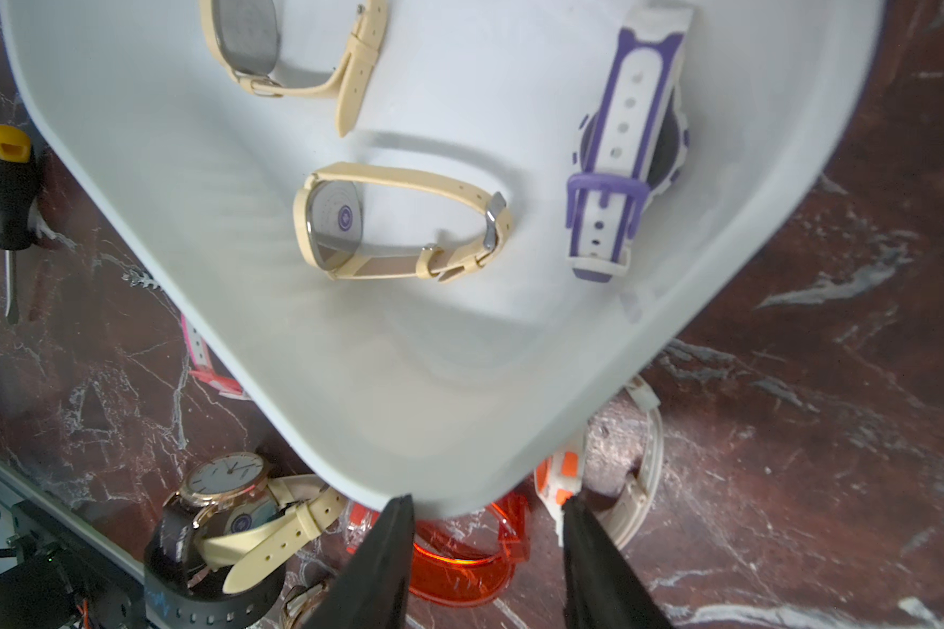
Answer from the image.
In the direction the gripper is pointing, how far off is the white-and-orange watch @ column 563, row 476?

approximately 0.7 inches

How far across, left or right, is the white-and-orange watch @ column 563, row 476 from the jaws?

1.0 inches to the right

